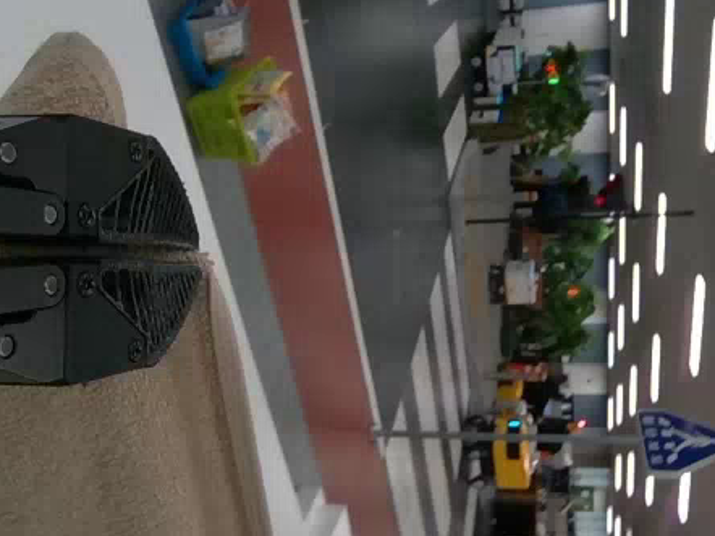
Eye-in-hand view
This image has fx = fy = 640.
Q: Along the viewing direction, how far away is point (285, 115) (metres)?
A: I'd say 2.063 m.
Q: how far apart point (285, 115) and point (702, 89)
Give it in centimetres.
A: My estimate is 583.9 cm.
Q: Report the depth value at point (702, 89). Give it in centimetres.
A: Estimated at 625.6 cm.
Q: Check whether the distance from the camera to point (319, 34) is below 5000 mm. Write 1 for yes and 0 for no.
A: 1
